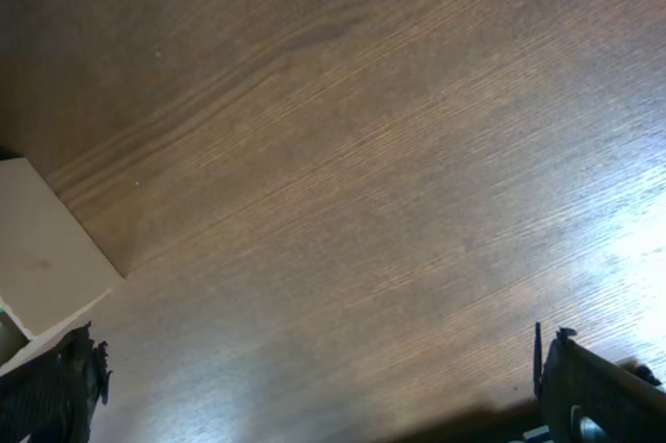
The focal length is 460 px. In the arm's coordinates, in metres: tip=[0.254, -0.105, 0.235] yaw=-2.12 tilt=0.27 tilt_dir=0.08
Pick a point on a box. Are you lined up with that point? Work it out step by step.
Box: pixel (11, 236)
Going straight down, the gripper lands at: (379, 173)
Error right in the image ≈ -0.257 m
Error up in the image ≈ -0.045 m
Image right, in the arm's axes = (cos(yaw), sin(yaw)) = (cos(-2.12), sin(-2.12)) = (-0.522, -0.853)
Image up, in the arm's axes = (-sin(yaw), cos(yaw)) = (0.853, -0.522)
Move = error right · image right + error up · image up = -0.257 · (-0.522, -0.853) + (-0.045) · (0.853, -0.522) = (0.096, 0.243) m
Target = tip + move = (0.254, -0.105) + (0.096, 0.243) = (0.350, 0.138) m
Length of the move = √(0.096² + 0.243²) = 0.261 m
Lined up (within 0.02 m)? 0.261 ≥ 0.02, so no
